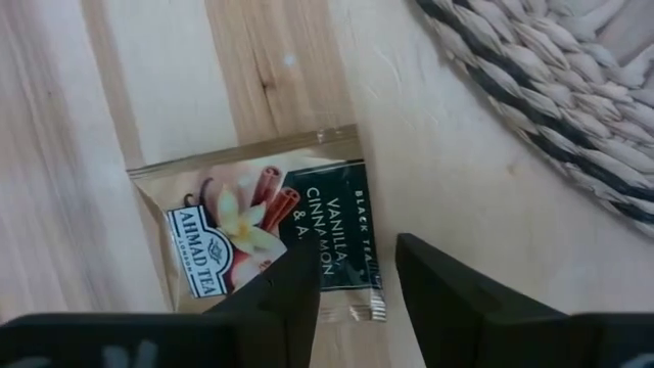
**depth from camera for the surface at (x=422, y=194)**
Looks like 89 millimetres.

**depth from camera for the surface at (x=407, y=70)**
Looks like 84 millimetres.

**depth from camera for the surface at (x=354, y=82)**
Looks like 86 millimetres.

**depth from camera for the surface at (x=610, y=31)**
Looks like 74 millimetres.

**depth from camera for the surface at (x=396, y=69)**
Looks like 84 millimetres.

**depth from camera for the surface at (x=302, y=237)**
Looks like 93 millimetres.

